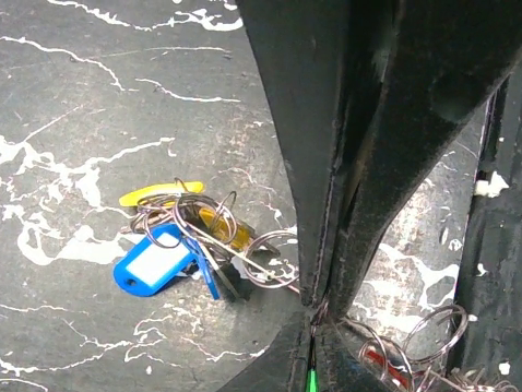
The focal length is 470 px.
<question>Select down or up: on screen, which way is the blue tag at 152,262 from the yellow tag at 171,188?
[A] up
[B] down</question>
<answer>[B]</answer>
<question>Is the blue tag at 152,262 narrow enough to grasp if the fingers open to 1 cm?
[A] Yes
[B] No</question>
<answer>[B]</answer>
<question>what sideways direction should the yellow tag at 171,188 move in to be centred in the image horizontally?
[A] left
[B] right</question>
<answer>[B]</answer>
<question>Holding the camera still, in which sideways direction must the blue tag at 152,262 be moved to be centred in the image?
[A] right
[B] left</question>
<answer>[A]</answer>
